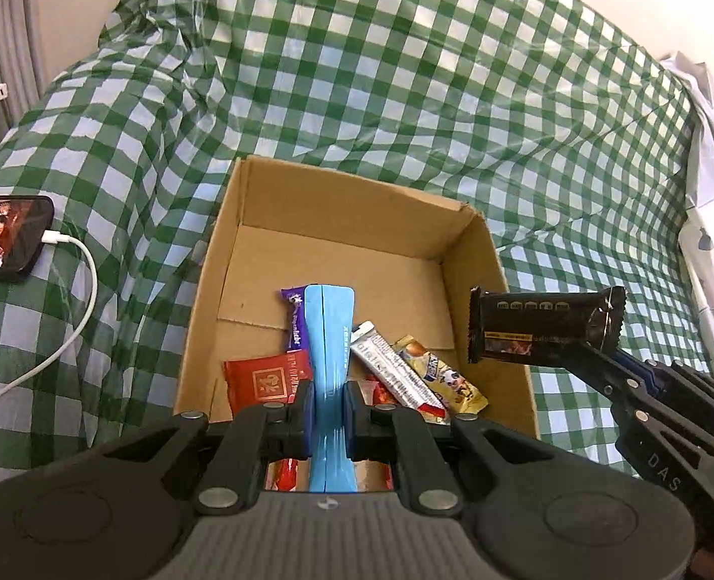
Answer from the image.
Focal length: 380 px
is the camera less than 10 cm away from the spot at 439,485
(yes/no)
Yes.
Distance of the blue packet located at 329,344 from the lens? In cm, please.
It's about 16.1 cm away.
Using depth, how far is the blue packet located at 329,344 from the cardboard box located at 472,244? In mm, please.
314 mm or so.
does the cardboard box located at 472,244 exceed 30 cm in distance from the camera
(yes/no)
Yes.
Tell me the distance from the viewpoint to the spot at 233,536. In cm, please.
It's about 4.7 cm away.
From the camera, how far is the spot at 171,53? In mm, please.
Somewhere near 414 mm.
